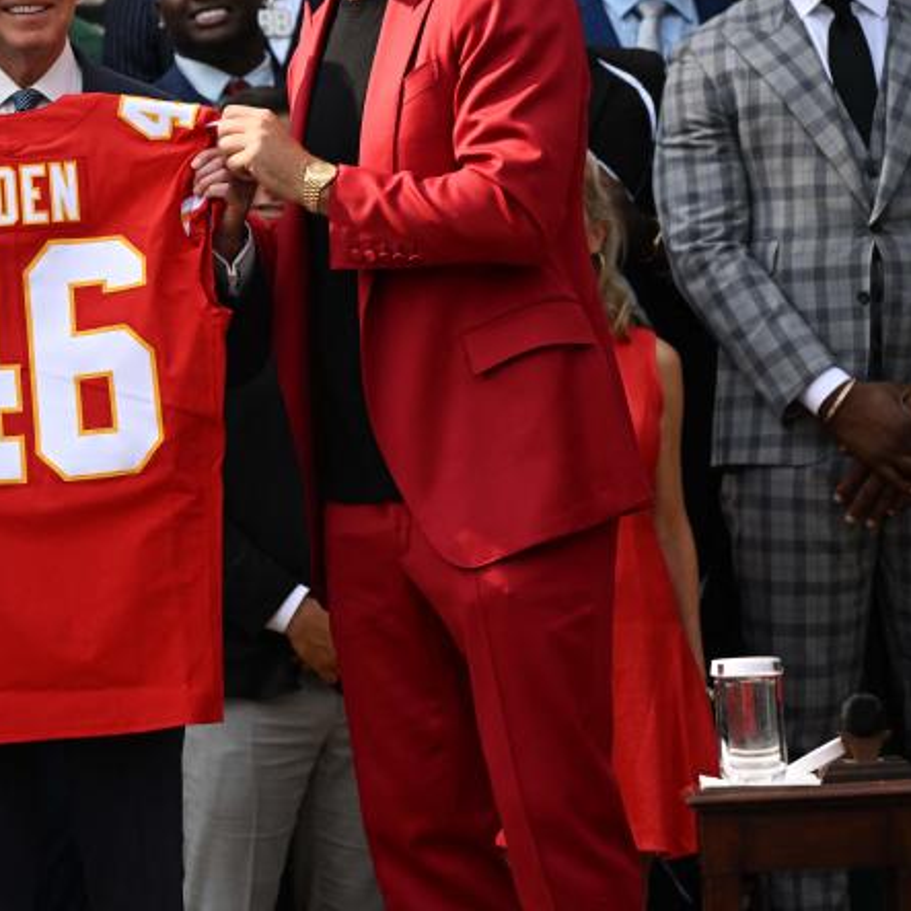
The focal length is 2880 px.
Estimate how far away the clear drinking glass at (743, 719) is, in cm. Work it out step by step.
Edge pixels: (744, 656), (752, 784)
Real span ≈ 25.0 cm
Span in pixels = √((752 − 744)² + (784 − 656)²) = 128 px
Depth = focal length × real span / span in pixels = 2880 × 25.0 / 128 = 562.5 cm
